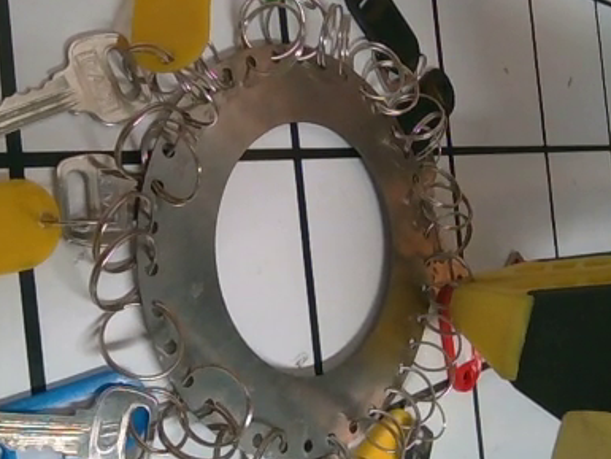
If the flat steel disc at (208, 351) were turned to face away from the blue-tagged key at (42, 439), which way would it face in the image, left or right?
Right.
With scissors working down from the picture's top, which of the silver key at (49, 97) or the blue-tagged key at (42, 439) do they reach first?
The silver key.
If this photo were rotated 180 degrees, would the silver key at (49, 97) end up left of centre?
No.
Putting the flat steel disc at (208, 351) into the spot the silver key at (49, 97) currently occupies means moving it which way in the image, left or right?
Left.
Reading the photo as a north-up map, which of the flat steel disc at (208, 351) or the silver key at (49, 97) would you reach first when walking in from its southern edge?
The flat steel disc.
